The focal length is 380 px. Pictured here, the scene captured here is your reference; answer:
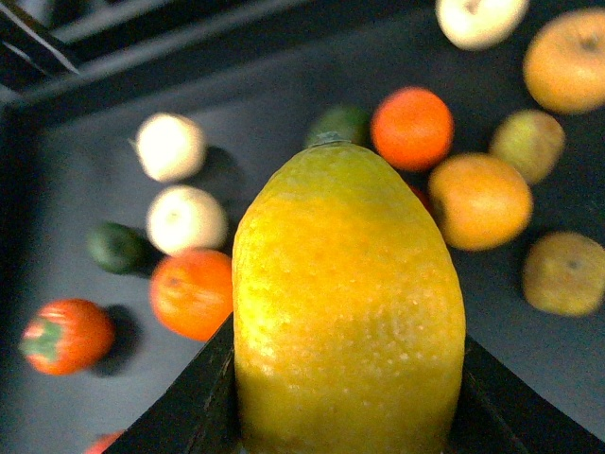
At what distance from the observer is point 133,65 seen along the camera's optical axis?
1.794ft

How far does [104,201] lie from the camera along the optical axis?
0.553m

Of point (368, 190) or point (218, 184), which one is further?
point (218, 184)

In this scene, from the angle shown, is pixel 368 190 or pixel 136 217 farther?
pixel 136 217

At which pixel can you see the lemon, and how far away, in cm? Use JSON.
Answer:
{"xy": [348, 312], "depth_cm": 6.4}

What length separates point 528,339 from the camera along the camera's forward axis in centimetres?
32.3

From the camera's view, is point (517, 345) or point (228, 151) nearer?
point (517, 345)

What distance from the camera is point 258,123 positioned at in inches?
19.89

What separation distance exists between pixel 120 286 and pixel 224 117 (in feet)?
0.877

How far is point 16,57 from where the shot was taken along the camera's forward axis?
581 millimetres

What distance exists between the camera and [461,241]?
0.338 metres

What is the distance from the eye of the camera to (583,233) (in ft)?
1.099

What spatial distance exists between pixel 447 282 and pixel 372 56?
477 millimetres

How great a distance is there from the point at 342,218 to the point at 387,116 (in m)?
0.335

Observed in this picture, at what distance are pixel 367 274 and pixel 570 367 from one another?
1.101ft

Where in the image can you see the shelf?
[84, 218]

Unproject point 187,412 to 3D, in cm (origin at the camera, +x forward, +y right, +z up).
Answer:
(6.2, -1.9, -3.0)

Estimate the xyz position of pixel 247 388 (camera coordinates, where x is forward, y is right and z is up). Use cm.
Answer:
(7.2, -1.1, -3.0)

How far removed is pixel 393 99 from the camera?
377mm
